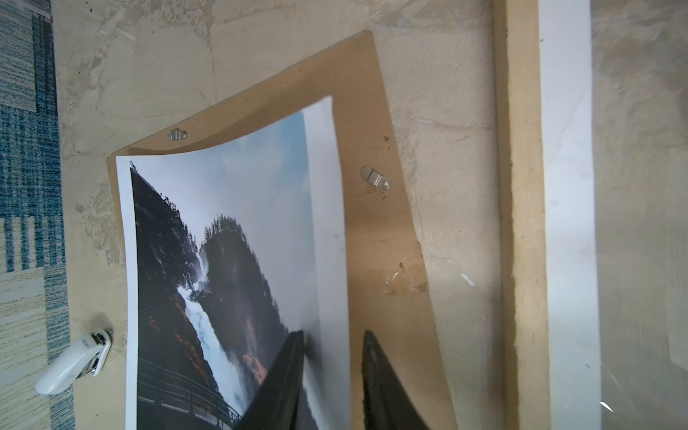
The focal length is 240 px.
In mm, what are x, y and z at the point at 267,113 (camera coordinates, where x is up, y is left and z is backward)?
(72, 51, -196)

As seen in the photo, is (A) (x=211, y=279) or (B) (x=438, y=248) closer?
(B) (x=438, y=248)

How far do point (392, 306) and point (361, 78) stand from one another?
0.498 feet

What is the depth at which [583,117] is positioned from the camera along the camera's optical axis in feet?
0.429

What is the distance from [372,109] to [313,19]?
0.276 ft

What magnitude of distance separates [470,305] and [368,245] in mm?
73

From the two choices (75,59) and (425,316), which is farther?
(75,59)

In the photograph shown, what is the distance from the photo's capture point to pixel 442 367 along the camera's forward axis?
158 mm

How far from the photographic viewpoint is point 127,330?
0.870 ft

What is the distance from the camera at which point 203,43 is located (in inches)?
8.71

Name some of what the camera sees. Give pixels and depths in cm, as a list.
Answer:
- brown backing board (372,130): 16.8 cm
- white mat (565,186): 13.4 cm
- white stapler (74,364): 25.0 cm

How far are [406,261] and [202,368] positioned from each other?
0.210 meters

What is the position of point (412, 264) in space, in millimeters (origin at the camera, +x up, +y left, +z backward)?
(-36, -55, -162)

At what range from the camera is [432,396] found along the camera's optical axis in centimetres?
16.0

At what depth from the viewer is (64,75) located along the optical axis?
0.300 meters

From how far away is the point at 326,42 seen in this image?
181mm

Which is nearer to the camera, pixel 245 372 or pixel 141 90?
pixel 245 372

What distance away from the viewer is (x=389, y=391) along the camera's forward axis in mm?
64
